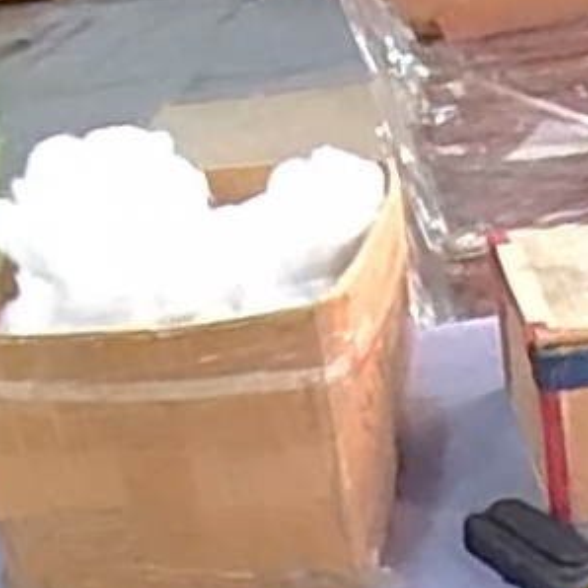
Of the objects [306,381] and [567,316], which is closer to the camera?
[306,381]

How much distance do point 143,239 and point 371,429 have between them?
0.222m

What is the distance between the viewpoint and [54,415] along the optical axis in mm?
819

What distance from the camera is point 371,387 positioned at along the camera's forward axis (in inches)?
32.60

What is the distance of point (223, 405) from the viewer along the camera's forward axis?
78.5 centimetres

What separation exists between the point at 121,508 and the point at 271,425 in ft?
0.383

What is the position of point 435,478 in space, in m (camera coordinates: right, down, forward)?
(0.098, 0.127, 0.943)

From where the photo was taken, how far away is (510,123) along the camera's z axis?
191.3 centimetres

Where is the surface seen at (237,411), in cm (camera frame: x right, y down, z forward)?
(-3.3, 6.8, 78.7)

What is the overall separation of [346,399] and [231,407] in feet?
0.222

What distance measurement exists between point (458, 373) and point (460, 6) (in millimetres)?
913

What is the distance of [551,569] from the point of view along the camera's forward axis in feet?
2.667

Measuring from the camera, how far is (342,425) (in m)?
0.798

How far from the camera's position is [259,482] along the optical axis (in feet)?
2.646

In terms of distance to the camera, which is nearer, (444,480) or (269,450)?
(269,450)

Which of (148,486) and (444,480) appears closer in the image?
(148,486)

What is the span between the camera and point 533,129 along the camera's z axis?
6.309 feet

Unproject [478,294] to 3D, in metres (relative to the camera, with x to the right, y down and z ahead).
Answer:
(0.281, 0.001, 2.050)

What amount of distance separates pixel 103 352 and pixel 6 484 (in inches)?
5.43

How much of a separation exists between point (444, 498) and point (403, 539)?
4.1 centimetres

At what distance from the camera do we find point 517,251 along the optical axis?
3.281ft
